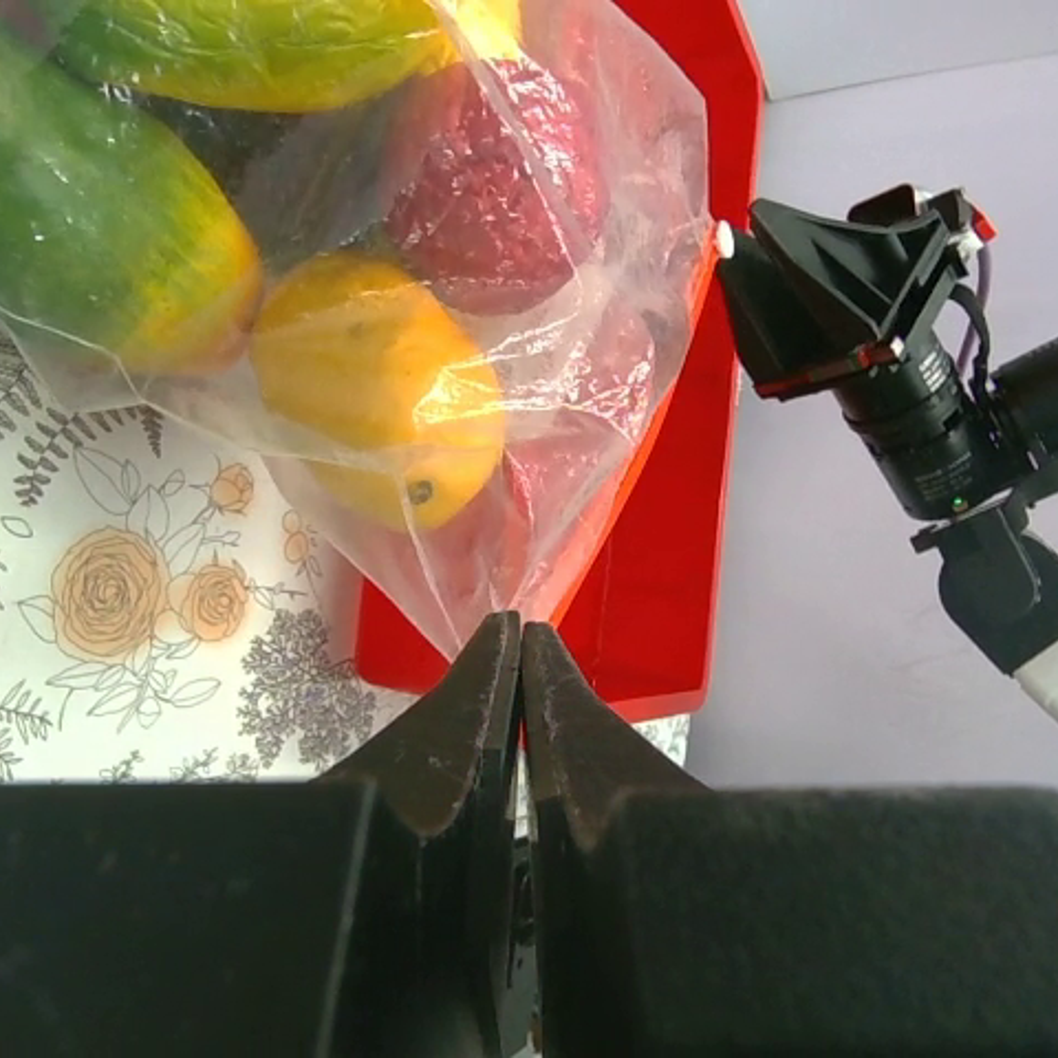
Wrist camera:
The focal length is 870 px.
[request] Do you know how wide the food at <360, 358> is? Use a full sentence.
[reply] Measured across, the food at <360, 358> comes to 3.2 cm.
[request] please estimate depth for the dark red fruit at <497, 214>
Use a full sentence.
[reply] The camera sees the dark red fruit at <497, 214> at a depth of 16.3 cm.
